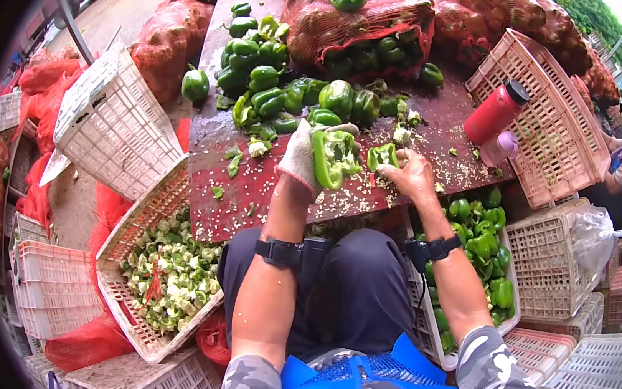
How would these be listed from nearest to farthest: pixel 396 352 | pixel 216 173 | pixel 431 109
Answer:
pixel 396 352
pixel 216 173
pixel 431 109

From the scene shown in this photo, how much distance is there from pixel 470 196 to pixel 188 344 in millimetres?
954

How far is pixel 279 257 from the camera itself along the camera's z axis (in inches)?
12.61

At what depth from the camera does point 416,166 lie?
40.7cm

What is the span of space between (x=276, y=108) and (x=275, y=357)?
489mm

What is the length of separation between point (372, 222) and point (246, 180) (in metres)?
0.480

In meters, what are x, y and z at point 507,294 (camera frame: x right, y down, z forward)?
(0.565, 0.296, 0.464)

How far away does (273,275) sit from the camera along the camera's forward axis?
31.7 centimetres

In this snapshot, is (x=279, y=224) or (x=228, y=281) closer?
(x=279, y=224)

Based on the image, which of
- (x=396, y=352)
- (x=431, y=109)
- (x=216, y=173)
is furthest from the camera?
(x=431, y=109)

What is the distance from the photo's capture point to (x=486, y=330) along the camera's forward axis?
237 mm

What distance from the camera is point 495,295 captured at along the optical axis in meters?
0.495

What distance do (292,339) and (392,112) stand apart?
22.67 inches

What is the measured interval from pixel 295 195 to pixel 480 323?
37.0 centimetres

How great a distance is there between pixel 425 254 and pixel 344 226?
0.435 m

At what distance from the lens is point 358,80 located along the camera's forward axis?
0.581 metres

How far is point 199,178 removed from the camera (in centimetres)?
49.8

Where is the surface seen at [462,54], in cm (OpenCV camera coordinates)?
(50.5, -49.8, 58.9)

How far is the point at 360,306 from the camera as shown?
338 mm

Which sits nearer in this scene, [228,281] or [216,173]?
[228,281]

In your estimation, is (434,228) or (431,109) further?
(431,109)

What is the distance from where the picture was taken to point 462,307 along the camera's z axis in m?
0.301

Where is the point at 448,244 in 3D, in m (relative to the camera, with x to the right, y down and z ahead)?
(0.231, 0.085, 0.346)
